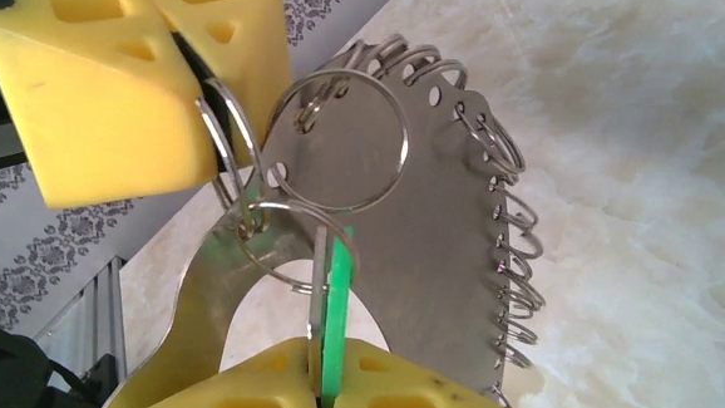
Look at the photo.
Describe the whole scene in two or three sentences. A flat metal plate with holes along its edge, many of them threaded with metal rings, is seen over a pale, marble-patterned surface. Yellow gripper fingers reach in from the top left and the bottom, with a thin green piece and a metal strip at the lower ones. A light background with a dark ornamental pattern shows on the left.
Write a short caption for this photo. Gripper working at a ringed metal plate
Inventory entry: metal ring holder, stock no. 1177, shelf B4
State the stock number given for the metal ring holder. 1177
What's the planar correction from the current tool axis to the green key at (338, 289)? 0.1 cm right and 2.9 cm up
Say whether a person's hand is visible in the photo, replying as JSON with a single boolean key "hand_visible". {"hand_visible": false}
